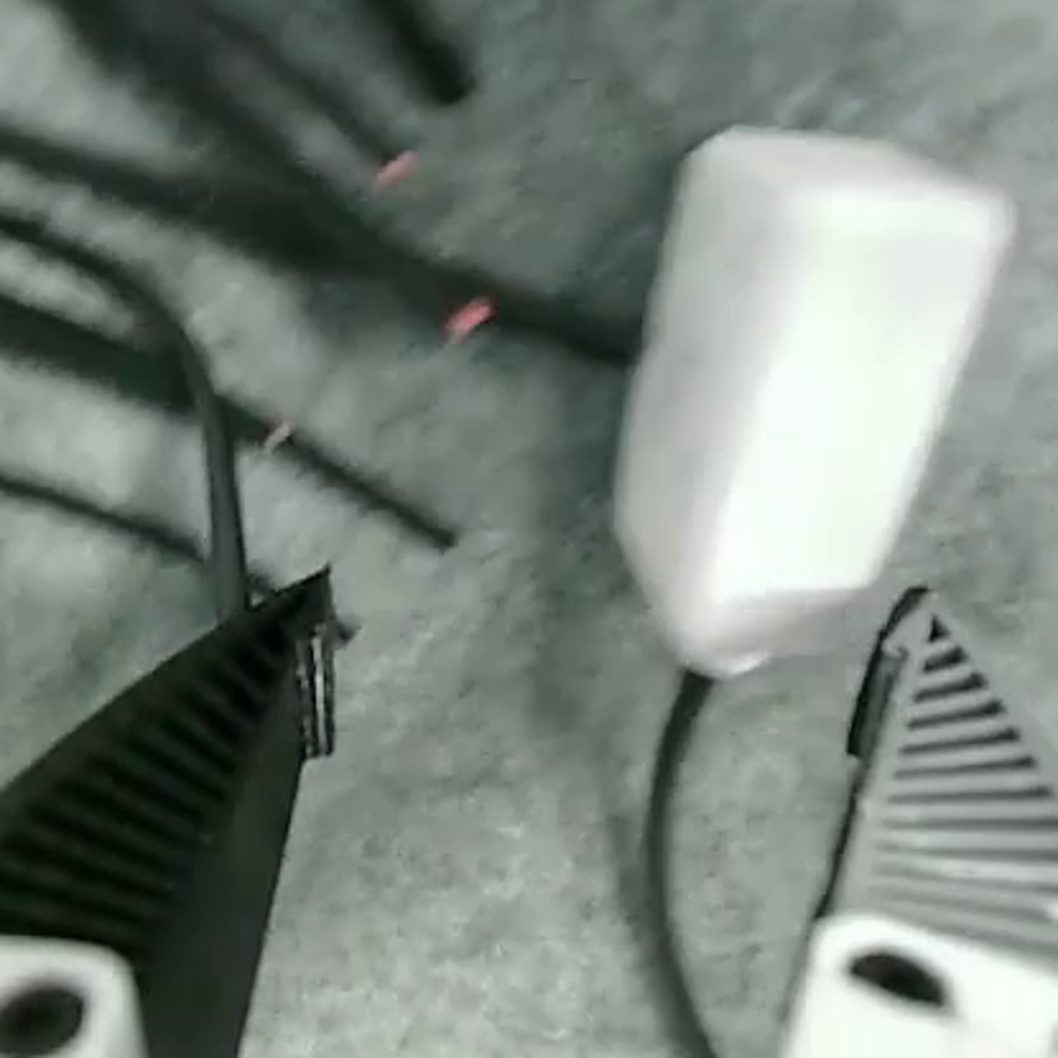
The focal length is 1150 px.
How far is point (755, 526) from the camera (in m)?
0.111
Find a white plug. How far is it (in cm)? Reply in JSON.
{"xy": [832, 261], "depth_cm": 9.9}
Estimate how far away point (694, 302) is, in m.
0.115
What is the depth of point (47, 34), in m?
0.134
